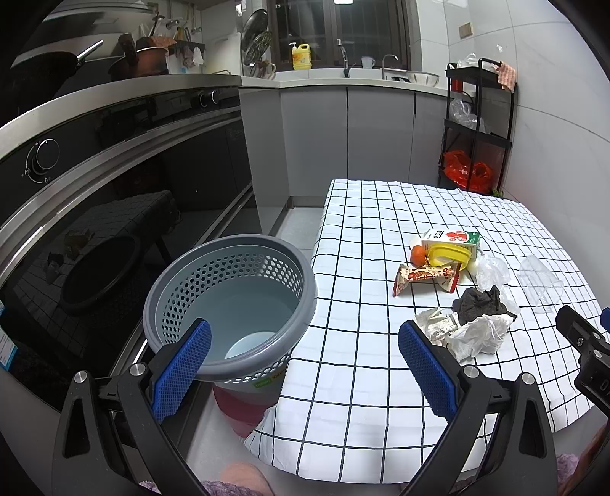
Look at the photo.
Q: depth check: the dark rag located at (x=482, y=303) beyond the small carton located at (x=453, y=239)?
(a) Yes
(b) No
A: b
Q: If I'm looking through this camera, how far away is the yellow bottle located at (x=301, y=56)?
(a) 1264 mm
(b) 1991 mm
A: a
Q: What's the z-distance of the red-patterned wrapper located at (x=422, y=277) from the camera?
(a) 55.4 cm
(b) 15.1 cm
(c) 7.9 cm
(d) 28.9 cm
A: d
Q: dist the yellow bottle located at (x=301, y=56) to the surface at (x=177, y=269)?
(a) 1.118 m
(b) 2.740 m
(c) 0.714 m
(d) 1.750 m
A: d
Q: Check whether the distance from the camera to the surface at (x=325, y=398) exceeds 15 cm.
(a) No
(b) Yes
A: b
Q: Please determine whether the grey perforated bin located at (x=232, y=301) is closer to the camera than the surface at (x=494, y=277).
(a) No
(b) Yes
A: a
